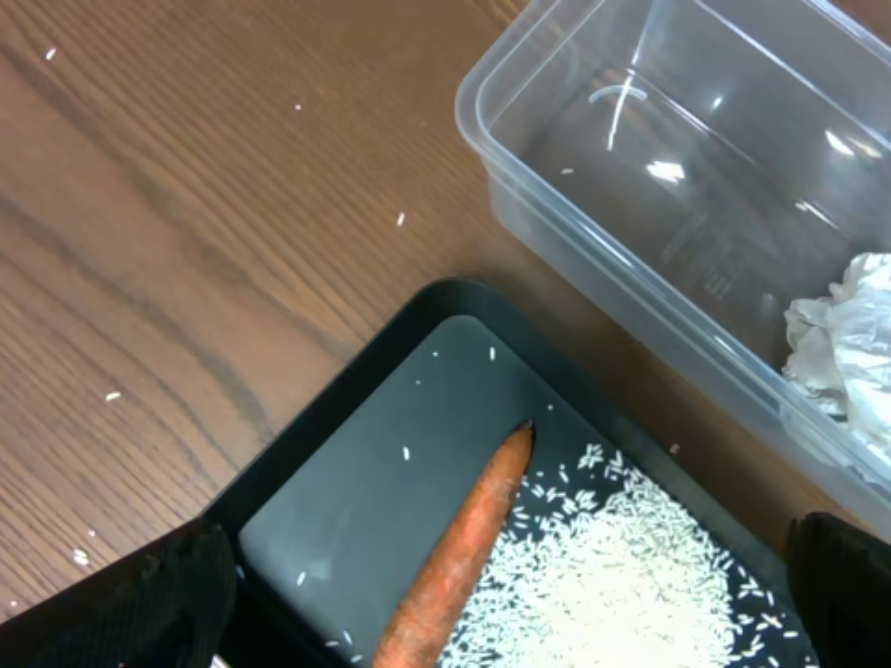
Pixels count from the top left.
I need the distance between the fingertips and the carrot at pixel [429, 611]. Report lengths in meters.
0.191
